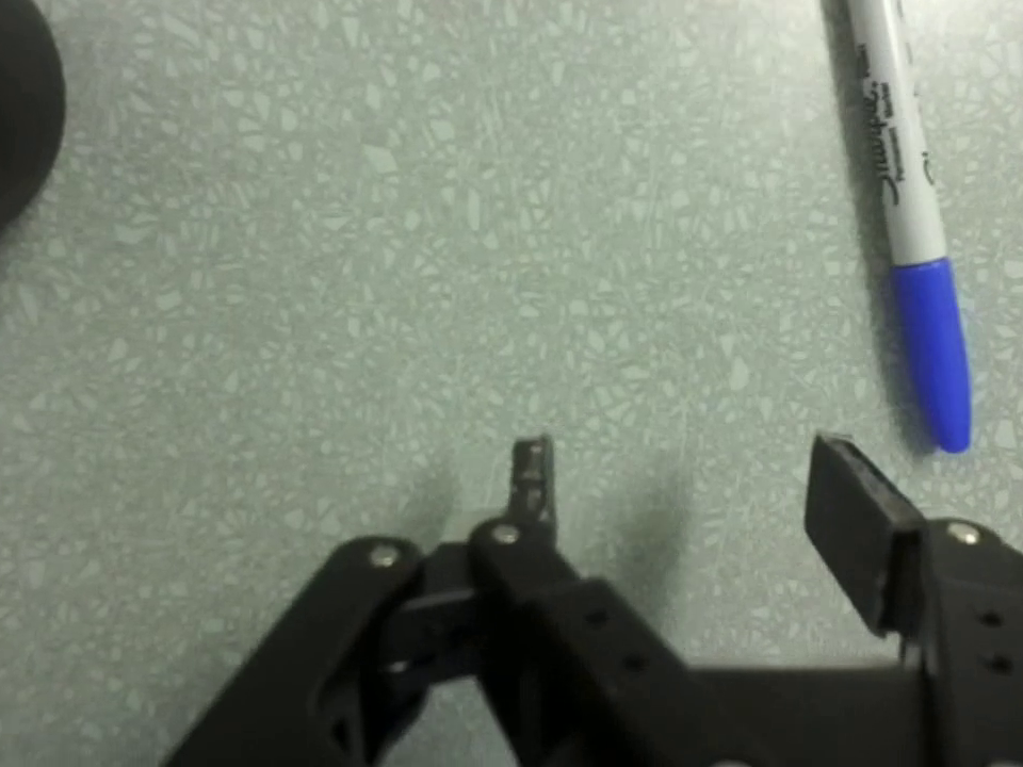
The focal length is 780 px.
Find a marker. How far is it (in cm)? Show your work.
Position in the image: (926, 294)
Opposite edges: (888, 229), (941, 219)
Span in pixels = √((941 − 888)² + (229 − 219)²) = 54 px
Actual span ≈ 1.3 cm
Distance from the camera = focal length × actual span ÷ span in pixels = 780 × 1.3 ÷ 54 = 18.8 cm
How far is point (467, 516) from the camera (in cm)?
20.7
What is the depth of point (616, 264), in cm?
19.6
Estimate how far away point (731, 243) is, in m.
0.196
